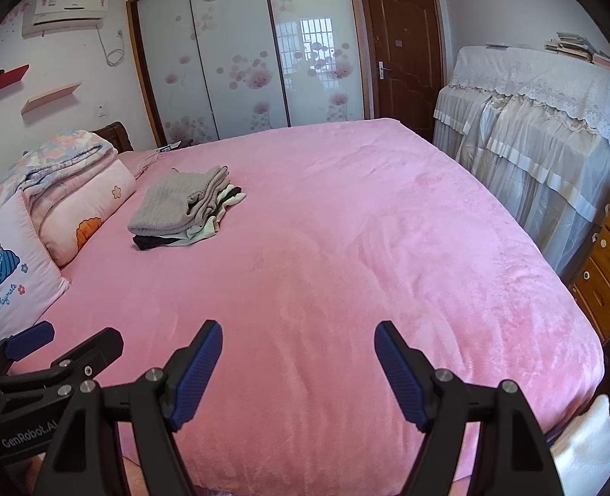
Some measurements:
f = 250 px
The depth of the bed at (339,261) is 482 mm.
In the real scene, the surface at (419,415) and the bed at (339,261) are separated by 420 mm, point to point.
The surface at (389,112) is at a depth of 2517 mm.
